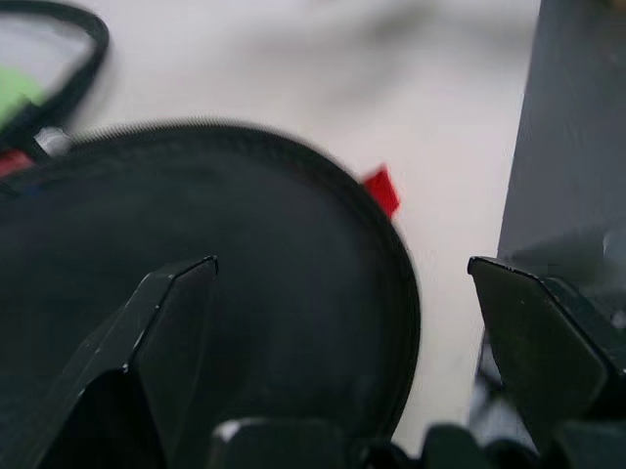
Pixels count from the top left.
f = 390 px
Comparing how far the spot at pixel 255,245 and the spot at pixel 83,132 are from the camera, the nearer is the spot at pixel 255,245.
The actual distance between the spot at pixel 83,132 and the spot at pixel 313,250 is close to 0.145 m.
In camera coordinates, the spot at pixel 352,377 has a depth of 0.137 m.
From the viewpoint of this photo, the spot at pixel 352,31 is 0.279 m away.
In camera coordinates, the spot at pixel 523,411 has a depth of 0.078 m.
